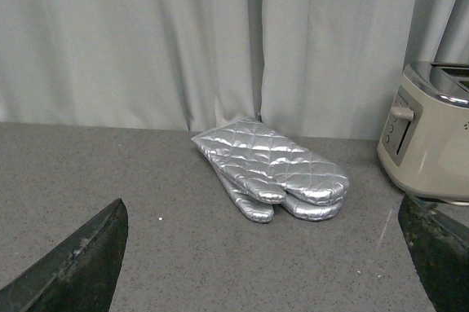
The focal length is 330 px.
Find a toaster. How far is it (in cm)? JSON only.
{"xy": [435, 139], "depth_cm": 47.2}
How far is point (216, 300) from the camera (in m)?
0.378
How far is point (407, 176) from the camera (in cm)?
52.2
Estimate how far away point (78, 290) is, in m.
0.071
